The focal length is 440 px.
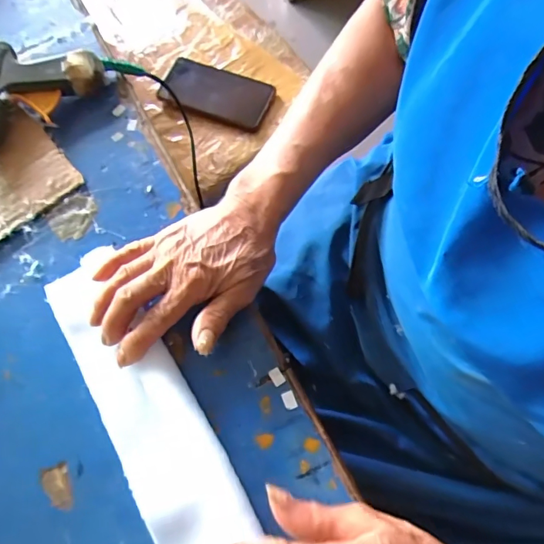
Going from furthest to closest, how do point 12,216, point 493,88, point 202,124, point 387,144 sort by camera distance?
point 202,124, point 387,144, point 12,216, point 493,88

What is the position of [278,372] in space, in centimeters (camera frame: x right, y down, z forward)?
(0.5, 7.3, 31.7)

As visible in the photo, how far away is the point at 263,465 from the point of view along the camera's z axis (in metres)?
0.298

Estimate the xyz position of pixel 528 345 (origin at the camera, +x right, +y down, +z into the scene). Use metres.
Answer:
(0.105, 0.030, 0.178)

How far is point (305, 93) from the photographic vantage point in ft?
1.177

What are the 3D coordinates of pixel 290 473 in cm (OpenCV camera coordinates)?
(1.3, 13.7, 29.5)

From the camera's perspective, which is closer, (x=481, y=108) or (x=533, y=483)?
(x=481, y=108)

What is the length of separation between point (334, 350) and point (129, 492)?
196 mm

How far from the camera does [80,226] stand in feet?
1.199

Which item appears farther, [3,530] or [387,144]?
[387,144]

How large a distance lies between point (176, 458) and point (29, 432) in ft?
0.368

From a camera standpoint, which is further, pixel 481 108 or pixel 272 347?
pixel 272 347

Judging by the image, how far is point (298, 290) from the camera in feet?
1.283

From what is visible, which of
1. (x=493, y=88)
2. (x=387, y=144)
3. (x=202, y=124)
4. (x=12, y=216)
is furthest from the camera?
(x=202, y=124)

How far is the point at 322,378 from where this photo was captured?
1.377ft

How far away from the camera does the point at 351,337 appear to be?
1.283 ft

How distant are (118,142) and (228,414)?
25.3 cm

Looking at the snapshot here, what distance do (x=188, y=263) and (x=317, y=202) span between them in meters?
0.171

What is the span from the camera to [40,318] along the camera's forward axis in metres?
0.341

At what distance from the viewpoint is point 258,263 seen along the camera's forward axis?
0.318 metres

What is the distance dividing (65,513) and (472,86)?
1.151 feet

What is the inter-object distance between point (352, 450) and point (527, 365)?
0.225 meters

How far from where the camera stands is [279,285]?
39.2cm
